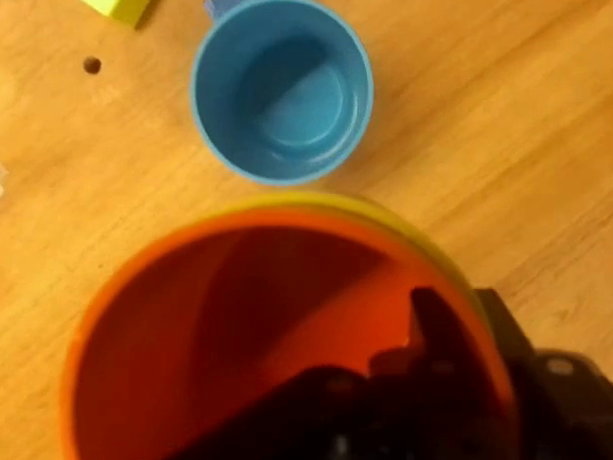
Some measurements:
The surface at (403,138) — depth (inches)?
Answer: 15.3 in
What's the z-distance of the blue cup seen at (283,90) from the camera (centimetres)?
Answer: 38.8 cm
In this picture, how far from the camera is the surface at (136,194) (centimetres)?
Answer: 40.4 cm
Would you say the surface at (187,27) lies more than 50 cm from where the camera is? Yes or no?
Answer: No
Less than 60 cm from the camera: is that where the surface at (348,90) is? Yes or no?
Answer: Yes
